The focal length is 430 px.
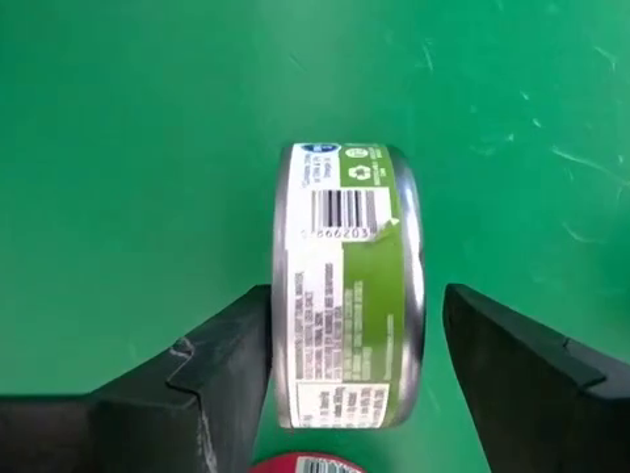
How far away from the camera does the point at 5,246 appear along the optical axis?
18.4 cm

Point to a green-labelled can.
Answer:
[348, 284]

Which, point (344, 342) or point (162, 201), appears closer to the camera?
point (344, 342)

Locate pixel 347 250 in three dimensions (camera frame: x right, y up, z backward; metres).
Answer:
(0.007, -0.003, -0.092)

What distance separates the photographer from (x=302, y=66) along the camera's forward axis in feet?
0.57

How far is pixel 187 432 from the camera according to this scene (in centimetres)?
5.2

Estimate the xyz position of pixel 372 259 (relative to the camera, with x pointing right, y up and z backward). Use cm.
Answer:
(1.2, -0.5, -9.2)

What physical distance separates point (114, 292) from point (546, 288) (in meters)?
0.18

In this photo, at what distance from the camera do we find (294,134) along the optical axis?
175 millimetres

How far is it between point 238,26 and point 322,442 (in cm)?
17.6

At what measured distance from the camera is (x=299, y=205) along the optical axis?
9.7 centimetres

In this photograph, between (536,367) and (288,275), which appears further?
(288,275)

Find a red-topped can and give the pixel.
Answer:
(319, 463)

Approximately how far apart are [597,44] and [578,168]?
0.05 meters

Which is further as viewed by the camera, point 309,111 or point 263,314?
point 309,111

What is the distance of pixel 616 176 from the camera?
0.17 m

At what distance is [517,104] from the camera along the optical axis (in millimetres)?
168

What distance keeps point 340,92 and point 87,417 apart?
0.520 ft

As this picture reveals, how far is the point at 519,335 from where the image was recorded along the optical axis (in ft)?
0.24
